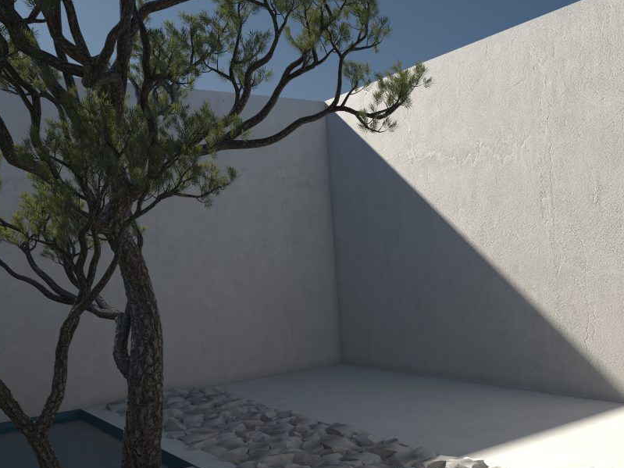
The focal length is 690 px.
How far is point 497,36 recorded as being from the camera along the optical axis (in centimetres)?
540

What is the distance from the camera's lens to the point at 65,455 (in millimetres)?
4440

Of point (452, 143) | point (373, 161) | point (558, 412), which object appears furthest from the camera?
point (373, 161)

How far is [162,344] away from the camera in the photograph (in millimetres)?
3132

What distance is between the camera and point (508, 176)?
5.33 meters

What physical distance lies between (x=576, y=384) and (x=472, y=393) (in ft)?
2.57

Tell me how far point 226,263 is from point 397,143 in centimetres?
196

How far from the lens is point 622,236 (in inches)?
179

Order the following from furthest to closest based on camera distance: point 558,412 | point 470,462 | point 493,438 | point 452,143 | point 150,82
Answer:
1. point 452,143
2. point 558,412
3. point 493,438
4. point 470,462
5. point 150,82

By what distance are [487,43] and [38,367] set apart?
14.5ft

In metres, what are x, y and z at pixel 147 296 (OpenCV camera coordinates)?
(-0.75, 0.29, 3.16)

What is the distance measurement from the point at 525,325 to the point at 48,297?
346 centimetres

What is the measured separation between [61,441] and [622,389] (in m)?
3.90

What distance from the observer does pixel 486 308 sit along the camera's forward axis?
5.55m

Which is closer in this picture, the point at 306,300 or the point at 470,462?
the point at 470,462

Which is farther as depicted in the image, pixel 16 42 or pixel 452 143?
pixel 452 143

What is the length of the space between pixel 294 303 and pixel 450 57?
2.79m

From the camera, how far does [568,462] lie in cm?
336

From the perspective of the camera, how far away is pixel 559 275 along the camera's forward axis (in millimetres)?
4950

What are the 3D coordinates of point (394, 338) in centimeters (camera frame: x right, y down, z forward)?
(79, 100, 651)

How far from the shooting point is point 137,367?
3.02 metres

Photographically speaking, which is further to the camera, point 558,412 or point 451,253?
point 451,253

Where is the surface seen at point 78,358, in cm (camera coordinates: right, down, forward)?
(-195, 104, 579)
